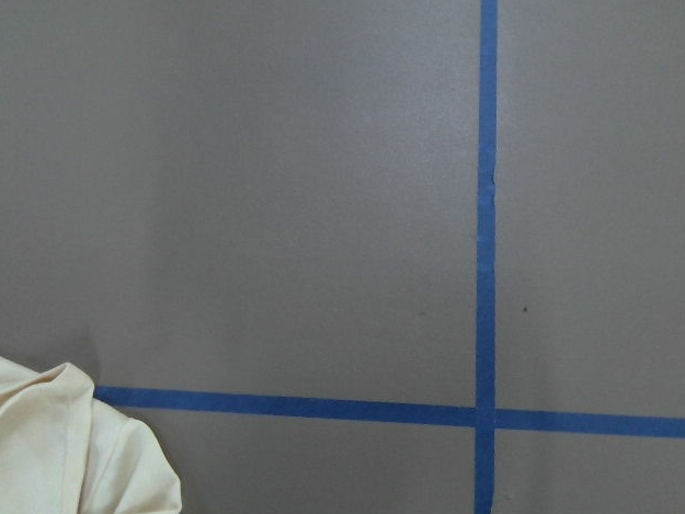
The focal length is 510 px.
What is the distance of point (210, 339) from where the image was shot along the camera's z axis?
27.4cm

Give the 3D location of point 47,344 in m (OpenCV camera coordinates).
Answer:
(-0.160, 0.048, 0.276)

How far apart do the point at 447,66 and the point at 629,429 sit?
8.75 inches

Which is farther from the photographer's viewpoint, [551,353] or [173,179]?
[173,179]

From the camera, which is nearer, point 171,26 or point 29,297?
point 29,297

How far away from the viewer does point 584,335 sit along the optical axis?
268 mm

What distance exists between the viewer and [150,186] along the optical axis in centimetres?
29.1

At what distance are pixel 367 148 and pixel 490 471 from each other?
185mm

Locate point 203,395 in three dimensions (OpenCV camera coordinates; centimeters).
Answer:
(-7.4, 7.3, 26.9)

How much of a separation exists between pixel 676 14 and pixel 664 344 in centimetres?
19.8

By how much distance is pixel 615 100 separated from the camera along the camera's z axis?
0.292 metres

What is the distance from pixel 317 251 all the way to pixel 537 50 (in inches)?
6.98

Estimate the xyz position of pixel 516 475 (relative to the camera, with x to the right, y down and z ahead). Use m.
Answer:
(0.088, 0.110, 0.256)

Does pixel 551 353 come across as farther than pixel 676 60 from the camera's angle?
No

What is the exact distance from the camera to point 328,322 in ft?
0.898

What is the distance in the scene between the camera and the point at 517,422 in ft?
0.855

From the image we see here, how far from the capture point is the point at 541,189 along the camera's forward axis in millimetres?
283

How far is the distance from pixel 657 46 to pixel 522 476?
0.846ft

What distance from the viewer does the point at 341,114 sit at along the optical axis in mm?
296

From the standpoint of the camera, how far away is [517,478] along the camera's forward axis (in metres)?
0.255

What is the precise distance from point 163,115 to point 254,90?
0.056 meters
